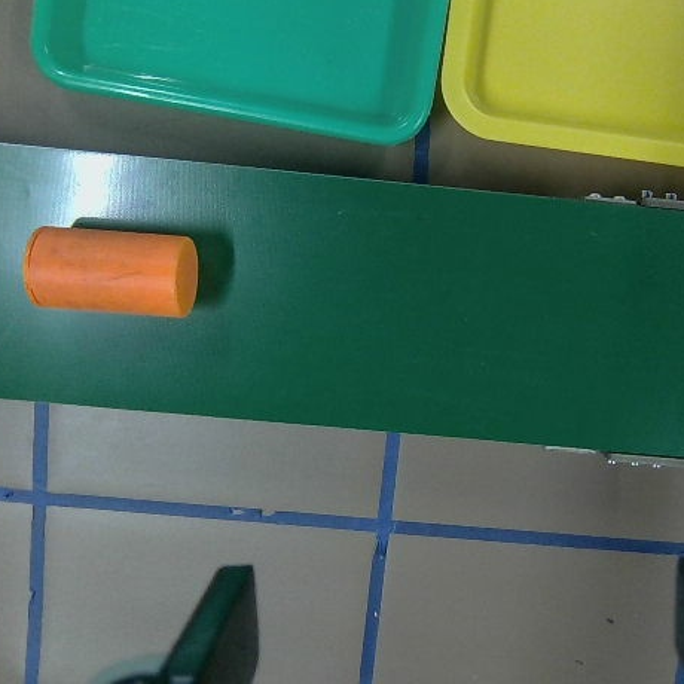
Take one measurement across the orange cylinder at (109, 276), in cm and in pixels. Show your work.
Physical size ≈ 4.5 cm
Edge pixels: (107, 311), (113, 230)
Apparent size = √((113 − 107)² + (311 − 230)²) = 81 px
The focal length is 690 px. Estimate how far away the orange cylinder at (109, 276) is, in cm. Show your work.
Depth = focal length × physical size ÷ apparent size = 690 × 4.5 ÷ 81 = 38.3 cm
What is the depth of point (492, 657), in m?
0.524
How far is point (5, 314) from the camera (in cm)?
41.0
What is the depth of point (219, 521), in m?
0.502
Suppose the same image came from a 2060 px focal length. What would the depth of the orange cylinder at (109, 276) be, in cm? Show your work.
Depth = focal length × physical size ÷ apparent size = 2060 × 4.5 ÷ 81 = 114.4 cm
